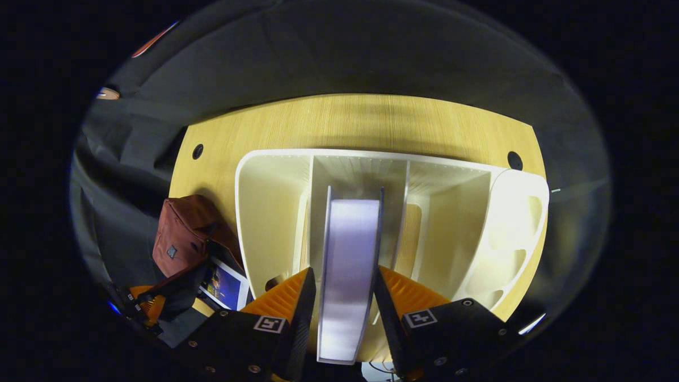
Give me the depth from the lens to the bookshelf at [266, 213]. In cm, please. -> 23.2
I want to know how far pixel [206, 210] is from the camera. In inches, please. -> 13.7
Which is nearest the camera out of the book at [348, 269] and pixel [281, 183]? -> book at [348, 269]
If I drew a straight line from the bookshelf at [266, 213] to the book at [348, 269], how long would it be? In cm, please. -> 16.4
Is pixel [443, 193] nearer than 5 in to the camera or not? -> No
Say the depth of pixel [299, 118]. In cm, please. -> 35.8
